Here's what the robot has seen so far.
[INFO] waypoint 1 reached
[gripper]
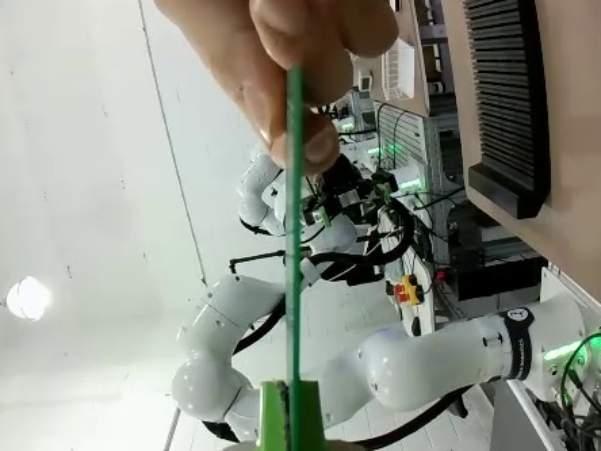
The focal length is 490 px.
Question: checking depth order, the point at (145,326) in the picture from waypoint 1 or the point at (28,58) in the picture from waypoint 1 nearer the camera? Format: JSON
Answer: {"answer": "point at (28,58) in the picture from waypoint 1"}

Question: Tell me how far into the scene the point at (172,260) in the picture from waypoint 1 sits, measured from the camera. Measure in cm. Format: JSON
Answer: {"answer_cm": 536}

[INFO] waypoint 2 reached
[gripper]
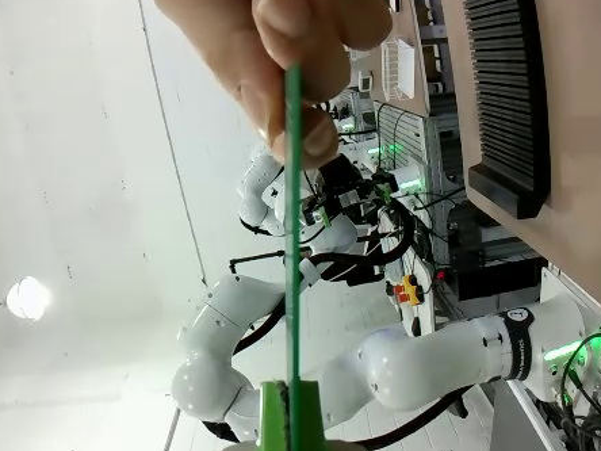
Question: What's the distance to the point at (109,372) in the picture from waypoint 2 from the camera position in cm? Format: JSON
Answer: {"answer_cm": 447}

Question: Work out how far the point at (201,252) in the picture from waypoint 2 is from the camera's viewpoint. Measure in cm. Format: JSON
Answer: {"answer_cm": 540}

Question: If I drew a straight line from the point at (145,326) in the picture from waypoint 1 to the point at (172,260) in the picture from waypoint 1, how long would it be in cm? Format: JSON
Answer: {"answer_cm": 85}

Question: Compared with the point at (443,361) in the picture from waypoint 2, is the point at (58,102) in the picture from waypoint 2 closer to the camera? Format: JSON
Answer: {"answer": false}

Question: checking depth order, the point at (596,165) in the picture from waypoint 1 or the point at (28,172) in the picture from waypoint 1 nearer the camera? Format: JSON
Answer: {"answer": "point at (596,165) in the picture from waypoint 1"}

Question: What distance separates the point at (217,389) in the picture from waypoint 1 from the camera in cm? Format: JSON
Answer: {"answer_cm": 78}

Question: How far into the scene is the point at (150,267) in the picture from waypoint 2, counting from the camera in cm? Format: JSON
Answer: {"answer_cm": 536}

